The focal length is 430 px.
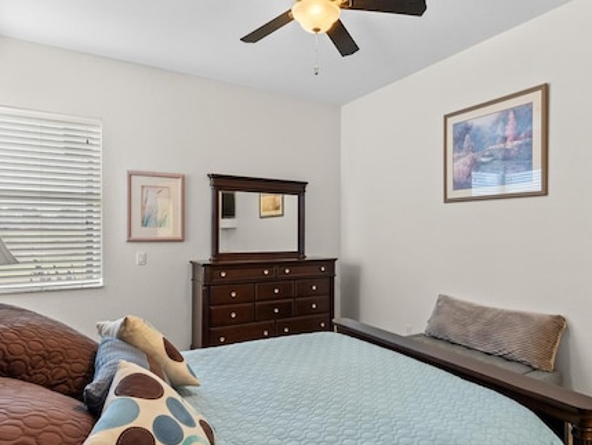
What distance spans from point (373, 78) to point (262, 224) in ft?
5.88

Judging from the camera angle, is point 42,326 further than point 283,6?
No

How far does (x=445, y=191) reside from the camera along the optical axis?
3577mm

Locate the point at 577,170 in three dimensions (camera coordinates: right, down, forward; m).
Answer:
(1.80, -0.33, 2.61)

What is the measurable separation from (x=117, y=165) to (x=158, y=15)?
1368 mm

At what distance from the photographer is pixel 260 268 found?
4.02m

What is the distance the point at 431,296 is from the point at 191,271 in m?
2.23

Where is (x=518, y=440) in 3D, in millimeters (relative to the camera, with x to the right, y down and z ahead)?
(677, 662, 1249)

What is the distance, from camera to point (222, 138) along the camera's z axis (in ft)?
14.3

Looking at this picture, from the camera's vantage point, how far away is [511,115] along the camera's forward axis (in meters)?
3.01

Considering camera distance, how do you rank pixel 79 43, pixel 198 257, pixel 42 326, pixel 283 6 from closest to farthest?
pixel 42 326
pixel 283 6
pixel 79 43
pixel 198 257

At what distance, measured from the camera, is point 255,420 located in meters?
1.42

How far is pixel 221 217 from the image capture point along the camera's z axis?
4.28m

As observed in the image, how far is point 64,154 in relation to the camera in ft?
12.3

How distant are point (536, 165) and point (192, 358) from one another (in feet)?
8.19

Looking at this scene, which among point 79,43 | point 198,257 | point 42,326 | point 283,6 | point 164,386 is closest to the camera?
point 164,386

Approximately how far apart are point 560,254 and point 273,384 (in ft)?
6.93

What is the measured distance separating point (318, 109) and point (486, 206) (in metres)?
2.36

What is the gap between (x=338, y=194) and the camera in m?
4.99

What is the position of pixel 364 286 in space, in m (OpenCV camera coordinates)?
(0.75, 0.69, 4.58)

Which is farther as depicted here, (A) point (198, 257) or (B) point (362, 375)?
(A) point (198, 257)

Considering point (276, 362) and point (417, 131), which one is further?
point (417, 131)

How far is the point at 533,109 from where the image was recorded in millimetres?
2865
